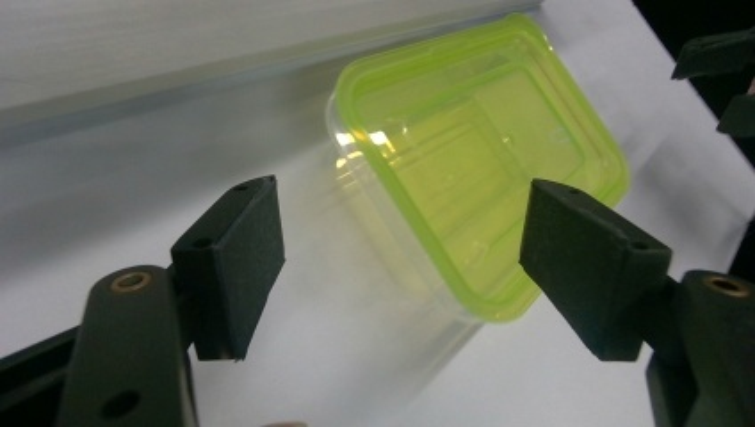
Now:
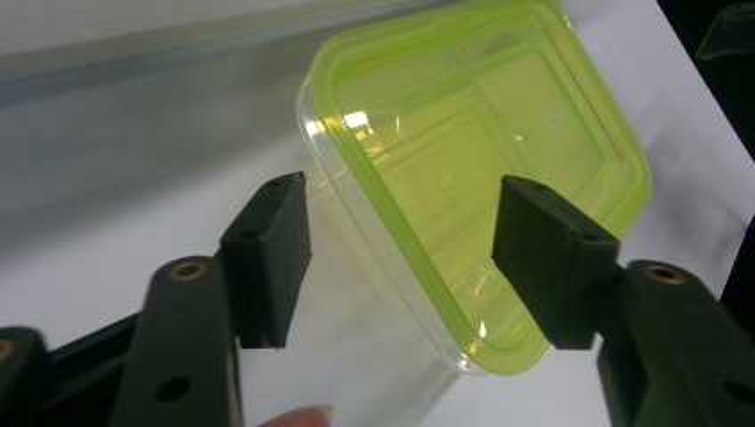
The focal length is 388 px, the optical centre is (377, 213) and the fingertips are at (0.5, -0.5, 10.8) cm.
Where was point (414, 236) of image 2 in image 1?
[426, 224]
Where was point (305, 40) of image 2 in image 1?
[329, 66]
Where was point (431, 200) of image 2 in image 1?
[438, 195]
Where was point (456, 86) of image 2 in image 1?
[455, 100]
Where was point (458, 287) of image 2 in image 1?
[464, 266]
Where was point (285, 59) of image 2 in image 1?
[312, 82]
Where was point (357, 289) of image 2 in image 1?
[372, 268]
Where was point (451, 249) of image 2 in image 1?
[457, 236]
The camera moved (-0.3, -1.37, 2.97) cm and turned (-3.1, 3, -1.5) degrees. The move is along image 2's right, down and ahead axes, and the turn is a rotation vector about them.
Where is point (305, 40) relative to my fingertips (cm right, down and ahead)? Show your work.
Same point in image 1: (329, 66)
Lens distortion: small
With the camera's turn undone = (329, 66) rotated by (3.1, -3, 1.5) degrees = (311, 39)
Disparity in x = 311 - 305 = 6 px, too small to triangulate
Depth by eye ≈ 16.4 cm
Right of the camera = (x - centre x) * depth / focal length = (305 - 377) * 16.4 / 388 = -3.0 cm
Down from the camera = (y - centre y) * depth / focal length = (40 - 213) * 16.4 / 388 = -7.3 cm
From the fingertips = (right, down, depth) - fingertips = (-3.0, -7.3, 16.4) - (0.5, -0.5, 10.8) = (-3.5, -6.8, 5.6) cm
Would the fingertips close on that exact spot? no
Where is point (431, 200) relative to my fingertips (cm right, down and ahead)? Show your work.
Same point in image 1: (438, 195)
Lens distortion: small
With the camera's turn undone = (438, 195) rotated by (3.1, -3, 1.5) degrees = (418, 175)
Disparity in y = 175 - 200 = -25 px
Pixels from centre = 175 - 213 = -38 px
Depth = (focal length * move down - pixels from centre * move ahead) / disparity = (388 * (-1.37) - (-38) * 2.97) / (-25) = (-531.56 - (-112.86)) / (-25) = -418.7 / (-25) = 16.7 cm
Right of the camera = (x - centre x) * depth / focal length = (431 - 377) * 16.7 / 388 = 2.3 cm
Down from the camera = (y - centre y) * depth / focal length = (200 - 213) * 16.7 / 388 = -0.6 cm
From the fingertips = (right, down, depth) - fingertips = (2.3, -0.6, 16.7) - (0.5, -0.5, 10.8) = (1.8, -0.1, 5.9) cm
Would the fingertips close on that exact spot? no
